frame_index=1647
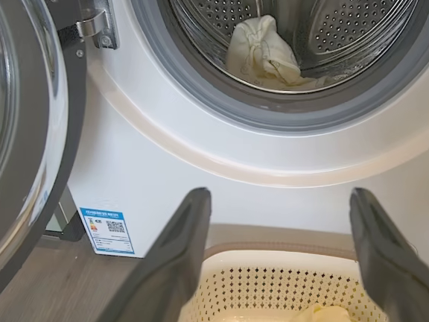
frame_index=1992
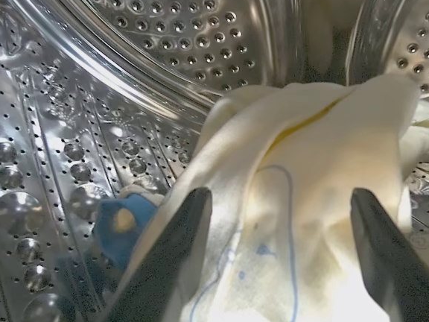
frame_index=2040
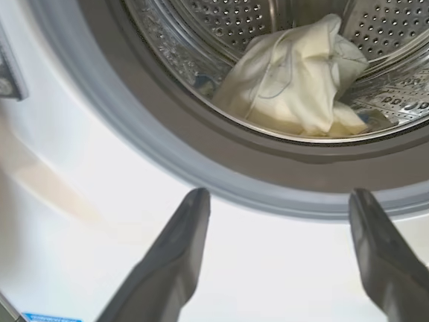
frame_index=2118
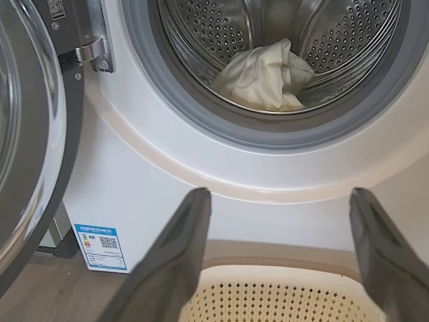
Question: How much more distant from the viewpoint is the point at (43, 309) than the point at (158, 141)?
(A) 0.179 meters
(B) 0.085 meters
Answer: A

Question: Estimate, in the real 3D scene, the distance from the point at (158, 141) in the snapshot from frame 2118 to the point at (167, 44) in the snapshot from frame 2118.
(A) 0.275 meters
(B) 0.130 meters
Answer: B

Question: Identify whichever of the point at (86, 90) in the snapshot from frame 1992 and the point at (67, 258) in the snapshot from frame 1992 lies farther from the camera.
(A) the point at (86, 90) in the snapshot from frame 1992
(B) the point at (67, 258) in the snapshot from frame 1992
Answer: A

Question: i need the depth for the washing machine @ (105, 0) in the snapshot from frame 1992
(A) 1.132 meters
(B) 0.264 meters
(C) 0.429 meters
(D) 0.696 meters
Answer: B

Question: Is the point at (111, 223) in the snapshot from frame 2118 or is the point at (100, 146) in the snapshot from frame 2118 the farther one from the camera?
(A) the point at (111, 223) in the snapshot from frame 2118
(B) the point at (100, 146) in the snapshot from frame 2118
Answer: A

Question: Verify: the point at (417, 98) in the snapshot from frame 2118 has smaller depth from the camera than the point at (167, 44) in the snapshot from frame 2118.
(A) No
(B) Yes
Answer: B

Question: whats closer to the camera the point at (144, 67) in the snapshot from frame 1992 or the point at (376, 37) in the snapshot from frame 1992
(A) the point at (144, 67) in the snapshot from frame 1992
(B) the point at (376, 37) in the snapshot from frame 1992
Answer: B

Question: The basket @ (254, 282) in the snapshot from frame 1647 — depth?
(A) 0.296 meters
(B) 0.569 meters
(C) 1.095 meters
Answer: B

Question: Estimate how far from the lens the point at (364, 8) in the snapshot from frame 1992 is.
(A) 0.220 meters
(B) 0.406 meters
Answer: A

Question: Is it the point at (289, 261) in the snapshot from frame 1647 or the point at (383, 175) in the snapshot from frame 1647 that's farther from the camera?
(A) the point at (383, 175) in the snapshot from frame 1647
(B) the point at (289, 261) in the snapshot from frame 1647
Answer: B

